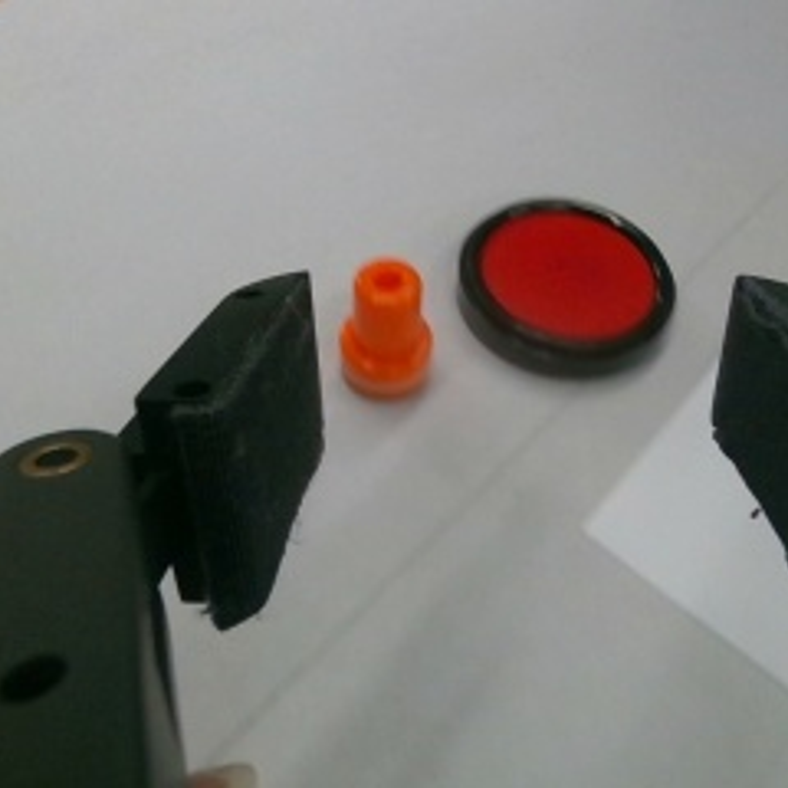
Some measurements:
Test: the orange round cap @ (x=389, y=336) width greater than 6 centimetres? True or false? false
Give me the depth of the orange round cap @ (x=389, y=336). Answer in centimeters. About 18.9 centimetres.
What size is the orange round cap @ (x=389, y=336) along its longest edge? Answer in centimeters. around 3.7 centimetres
